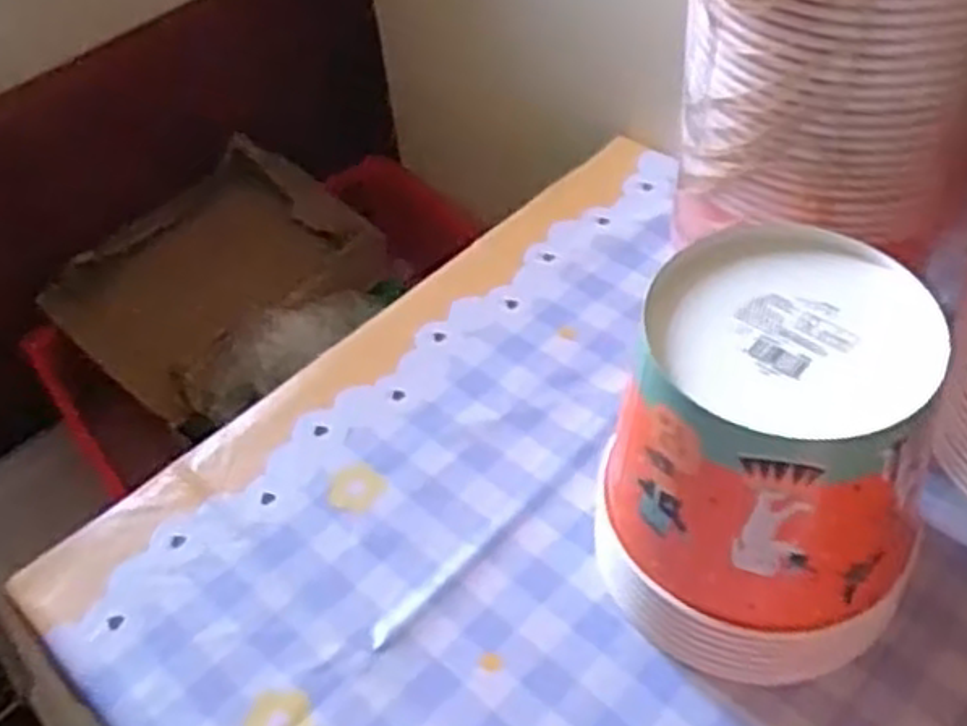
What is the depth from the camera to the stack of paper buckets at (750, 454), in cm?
51.2
